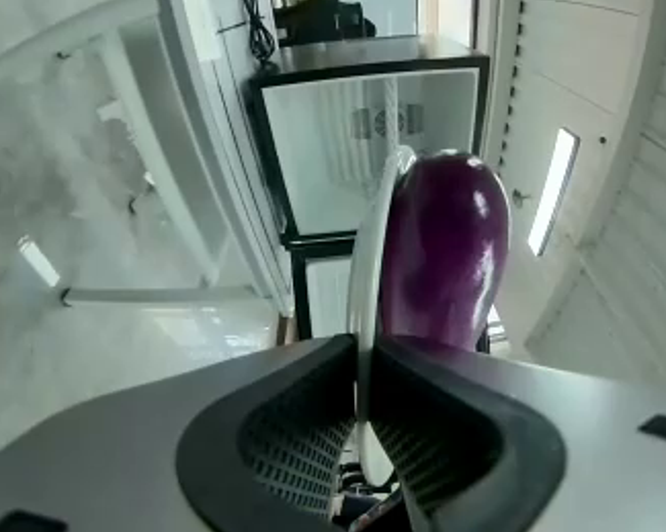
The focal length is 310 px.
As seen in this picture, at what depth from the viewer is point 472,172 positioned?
0.099 metres

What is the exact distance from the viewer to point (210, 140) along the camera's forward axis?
0.456 metres

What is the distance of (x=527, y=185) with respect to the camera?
302.3 cm

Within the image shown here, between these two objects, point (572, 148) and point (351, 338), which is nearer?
point (351, 338)

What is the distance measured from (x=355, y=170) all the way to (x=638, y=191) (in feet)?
7.002

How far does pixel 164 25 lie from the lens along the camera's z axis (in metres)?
0.328

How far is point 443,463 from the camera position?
0.260 ft

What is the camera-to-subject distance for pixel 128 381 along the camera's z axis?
3.907 feet

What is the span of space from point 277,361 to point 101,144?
138.7 centimetres

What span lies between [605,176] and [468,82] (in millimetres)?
1963

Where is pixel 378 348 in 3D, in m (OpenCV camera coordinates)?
(0.015, 0.028, 0.106)

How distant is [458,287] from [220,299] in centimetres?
80.1

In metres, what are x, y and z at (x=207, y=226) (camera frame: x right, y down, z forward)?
(-0.333, -0.097, 0.794)

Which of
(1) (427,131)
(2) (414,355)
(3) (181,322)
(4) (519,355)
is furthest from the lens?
(4) (519,355)

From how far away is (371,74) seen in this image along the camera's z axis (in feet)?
1.593

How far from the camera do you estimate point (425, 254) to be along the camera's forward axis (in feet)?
0.349

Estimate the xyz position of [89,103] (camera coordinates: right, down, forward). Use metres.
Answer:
(-0.966, -0.569, 0.918)

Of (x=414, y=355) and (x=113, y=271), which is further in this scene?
(x=113, y=271)

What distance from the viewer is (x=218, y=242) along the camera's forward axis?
85.3cm

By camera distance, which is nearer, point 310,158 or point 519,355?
point 310,158

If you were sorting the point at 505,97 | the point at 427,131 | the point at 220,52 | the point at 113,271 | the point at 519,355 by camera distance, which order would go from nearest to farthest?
the point at 220,52 → the point at 427,131 → the point at 113,271 → the point at 505,97 → the point at 519,355

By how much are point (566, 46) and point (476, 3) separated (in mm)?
1281

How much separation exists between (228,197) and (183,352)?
4.459 ft
